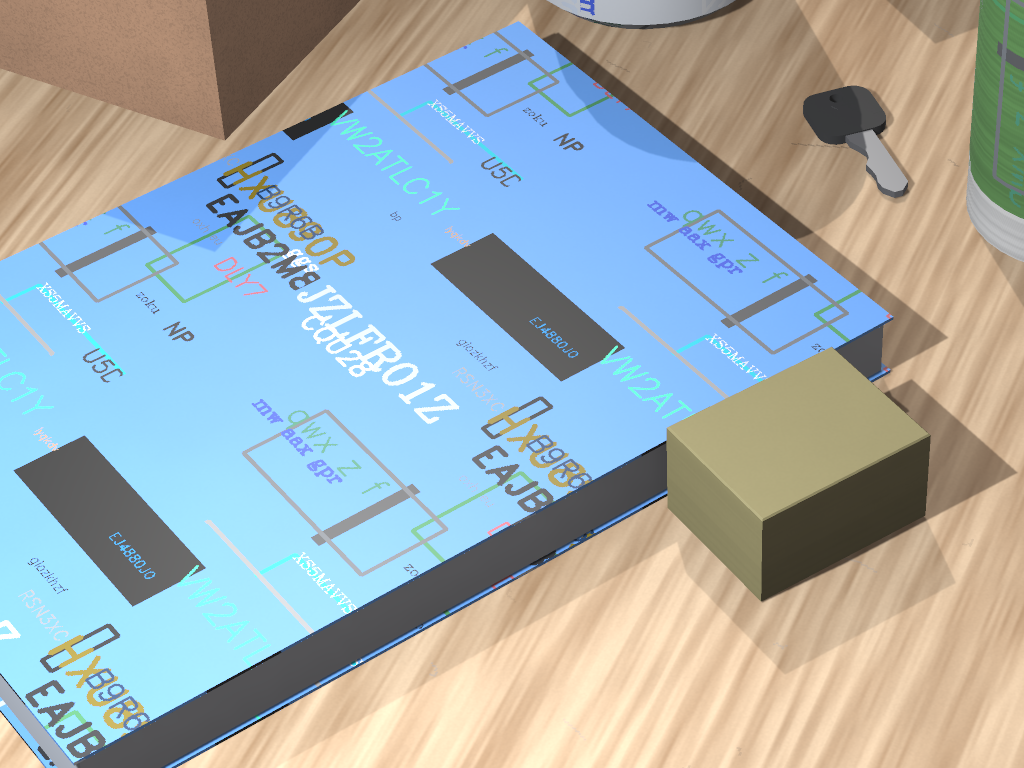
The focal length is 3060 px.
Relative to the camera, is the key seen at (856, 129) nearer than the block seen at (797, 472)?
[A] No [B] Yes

[A] No

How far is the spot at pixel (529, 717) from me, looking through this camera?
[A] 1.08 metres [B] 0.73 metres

[B] 0.73 metres

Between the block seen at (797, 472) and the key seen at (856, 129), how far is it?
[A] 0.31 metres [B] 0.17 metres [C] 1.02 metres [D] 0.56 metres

[B] 0.17 metres

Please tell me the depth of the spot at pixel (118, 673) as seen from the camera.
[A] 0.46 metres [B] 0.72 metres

[B] 0.72 metres

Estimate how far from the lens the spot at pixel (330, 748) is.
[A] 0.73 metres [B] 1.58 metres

[A] 0.73 metres

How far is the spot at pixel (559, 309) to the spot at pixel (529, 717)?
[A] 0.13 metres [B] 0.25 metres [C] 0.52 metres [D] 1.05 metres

[A] 0.13 metres

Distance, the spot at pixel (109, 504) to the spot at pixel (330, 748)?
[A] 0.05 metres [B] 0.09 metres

[B] 0.09 metres

